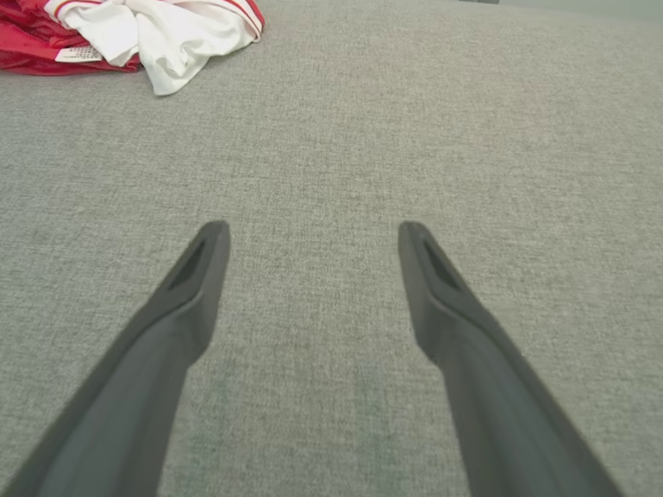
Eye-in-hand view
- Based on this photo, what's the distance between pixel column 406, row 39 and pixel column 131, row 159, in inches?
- 8.2 inches
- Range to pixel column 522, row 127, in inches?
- It's about 9.0 inches away.
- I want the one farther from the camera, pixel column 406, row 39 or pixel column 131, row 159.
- I think pixel column 406, row 39.
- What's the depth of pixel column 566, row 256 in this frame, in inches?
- That's 7.1 inches.
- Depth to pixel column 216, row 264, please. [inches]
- The camera is 3.6 inches from pixel column 216, row 264.
